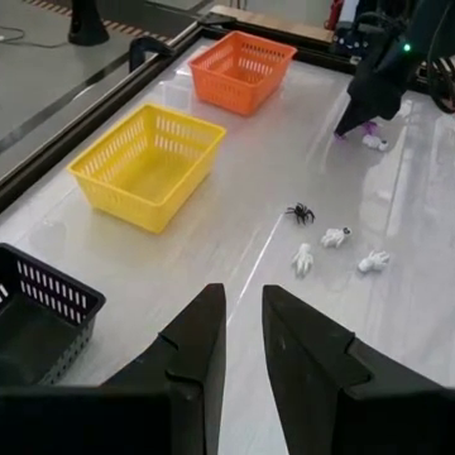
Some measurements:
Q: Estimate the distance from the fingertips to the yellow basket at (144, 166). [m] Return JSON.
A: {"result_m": 0.416}
